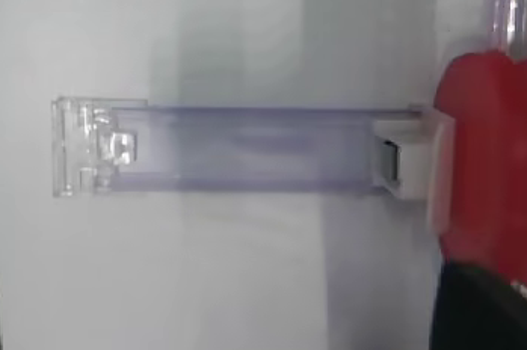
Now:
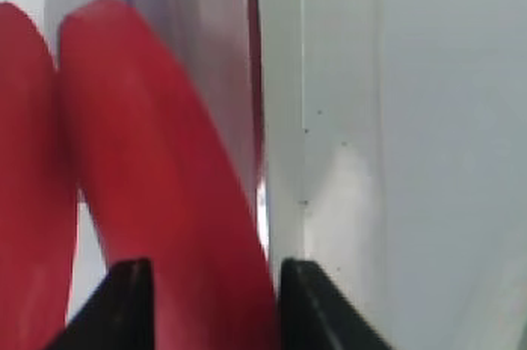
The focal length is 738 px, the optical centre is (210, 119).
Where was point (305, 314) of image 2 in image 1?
on the gripper
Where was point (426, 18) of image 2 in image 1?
out of view
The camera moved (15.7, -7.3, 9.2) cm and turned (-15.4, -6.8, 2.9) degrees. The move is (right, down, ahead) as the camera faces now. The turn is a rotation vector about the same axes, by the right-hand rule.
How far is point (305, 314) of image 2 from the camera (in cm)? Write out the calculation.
Match in image 1: it moves with the camera, so can't triangulate
Depth by eye ≈ 9.6 cm
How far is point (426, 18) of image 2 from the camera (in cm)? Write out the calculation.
Match in image 1: out of view, so can't triangulate
Depth by eye ≈ 16.3 cm
